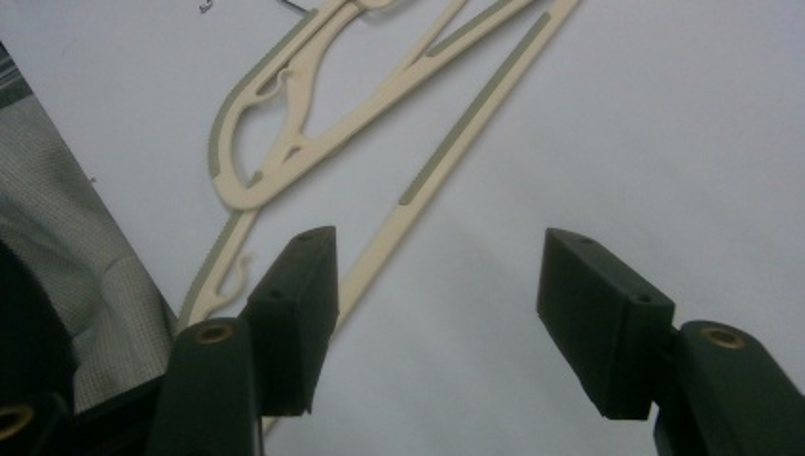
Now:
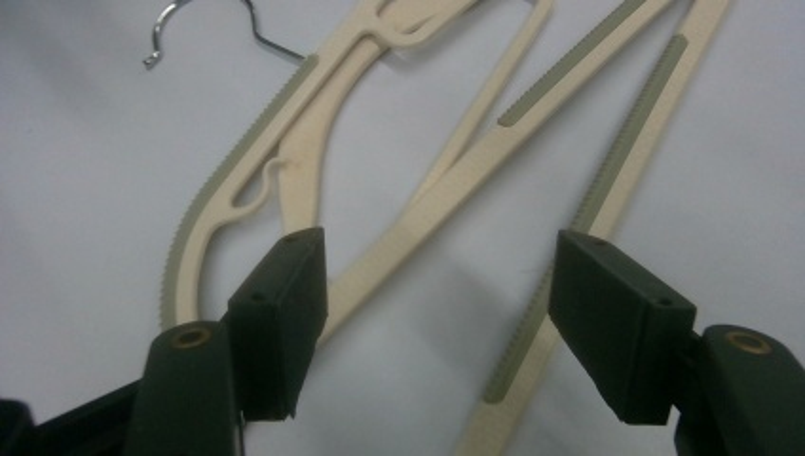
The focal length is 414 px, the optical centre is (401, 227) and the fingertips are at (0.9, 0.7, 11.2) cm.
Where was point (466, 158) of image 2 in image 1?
[404, 74]
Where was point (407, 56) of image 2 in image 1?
[376, 15]
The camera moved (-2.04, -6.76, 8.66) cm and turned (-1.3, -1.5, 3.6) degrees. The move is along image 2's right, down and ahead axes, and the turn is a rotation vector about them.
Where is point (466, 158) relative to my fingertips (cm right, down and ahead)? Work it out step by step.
Same point in image 1: (404, 74)
Lens distortion: small
Corrected for the turn = (404, 74) rotated by (1.3, 1.5, -3.6) degrees = (405, 63)
Shift in y = 63 - 158 = -95 px
Pixels from centre = 63 - 227 = -164 px
Depth = (focal length · move down - pixels from centre · move ahead) / shift = (414 · (-6.76) - (-164) · 8.66) / (-95) = (-2798.64 - (-1420.24)) / (-95) = -1378.4 / (-95) = 14.5 cm
Right of the camera = (x - centre x) · depth / focal length = (466 - 401) · 14.5 / 414 = 2.3 cm
Down from the camera = (y - centre y) · depth / focal length = (158 - 227) · 14.5 / 414 = -2.4 cm
Offset = (right, down, depth) - fingertips = (2.3, -2.4, 14.5) - (0.9, 0.7, 11.2) = (1.4, -3.1, 3.3) cm
Is that point where the fingertips would close? no
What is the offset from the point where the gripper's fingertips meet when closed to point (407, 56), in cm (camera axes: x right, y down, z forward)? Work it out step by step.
Same point in image 1: (376, 15)
Lens distortion: small
Corrected for the turn = (376, 15) rotated by (1.3, 1.5, -3.6) degrees = (373, 5)
Shift in y = 5 - 56 = -51 px
Pixels from centre = 5 - 227 = -222 px
Depth = (focal length · move down - pixels from centre · move ahead) / shift = (414 · (-6.76) - (-222) · 8.66) / (-51) = (-2798.64 - (-1922.52)) / (-51) = -876.12 / (-51) = 17.2 cm
Right of the camera = (x - centre x) · depth / focal length = (407 - 401) · 17.2 / 414 = 0.2 cm
Down from the camera = (y - centre y) · depth / focal length = (56 - 227) · 17.2 / 414 = -7.1 cm
Offset = (right, down, depth) - fingertips = (0.2, -7.1, 17.2) - (0.9, 0.7, 11.2) = (-0.7, -7.8, 6.0) cm
Is that point where the fingertips would close? no
